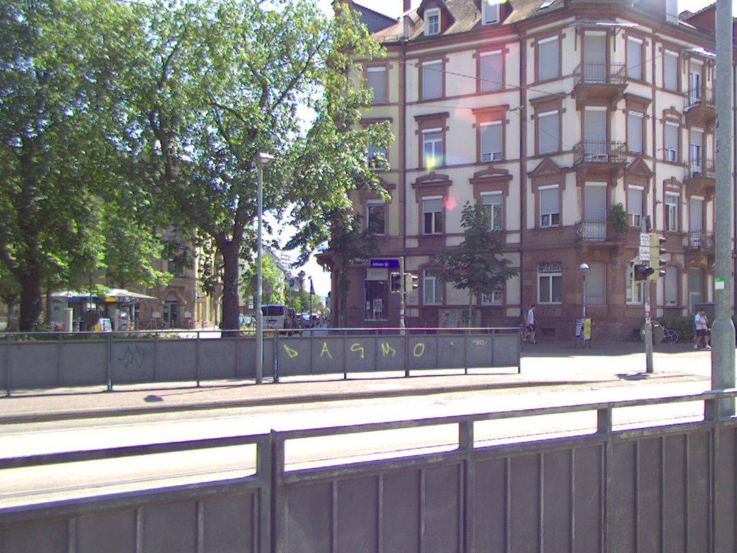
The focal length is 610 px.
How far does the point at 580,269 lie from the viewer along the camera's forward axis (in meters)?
29.4

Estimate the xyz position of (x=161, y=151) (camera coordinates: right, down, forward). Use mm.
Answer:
(-6291, -3651, 19606)

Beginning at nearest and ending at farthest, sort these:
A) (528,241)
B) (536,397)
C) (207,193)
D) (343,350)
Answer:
(536,397) → (343,350) → (207,193) → (528,241)

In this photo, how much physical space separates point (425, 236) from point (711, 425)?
26839 millimetres

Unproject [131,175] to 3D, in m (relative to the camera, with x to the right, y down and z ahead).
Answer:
(-6.10, -2.52, 16.62)

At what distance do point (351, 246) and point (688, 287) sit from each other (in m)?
18.5

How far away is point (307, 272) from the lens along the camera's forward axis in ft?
98.9

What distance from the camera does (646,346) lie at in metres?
14.7

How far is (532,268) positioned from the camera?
101 feet

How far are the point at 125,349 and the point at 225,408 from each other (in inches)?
106

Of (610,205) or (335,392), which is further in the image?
(610,205)

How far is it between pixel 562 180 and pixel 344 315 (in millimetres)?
13723

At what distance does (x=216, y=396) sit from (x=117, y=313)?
1565 inches

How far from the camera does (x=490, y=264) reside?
92.2 feet

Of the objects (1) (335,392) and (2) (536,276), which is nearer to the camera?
(1) (335,392)

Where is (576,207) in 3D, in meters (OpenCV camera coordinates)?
(10.28, -3.26, 29.64)

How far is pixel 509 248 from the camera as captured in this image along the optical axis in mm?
31761

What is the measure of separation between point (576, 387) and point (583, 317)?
51.0 feet

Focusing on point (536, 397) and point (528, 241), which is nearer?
point (536, 397)

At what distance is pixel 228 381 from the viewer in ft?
37.3

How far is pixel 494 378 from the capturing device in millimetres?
11695

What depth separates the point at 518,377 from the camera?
39.3 feet

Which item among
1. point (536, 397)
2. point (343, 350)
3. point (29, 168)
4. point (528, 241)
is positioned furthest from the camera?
point (528, 241)
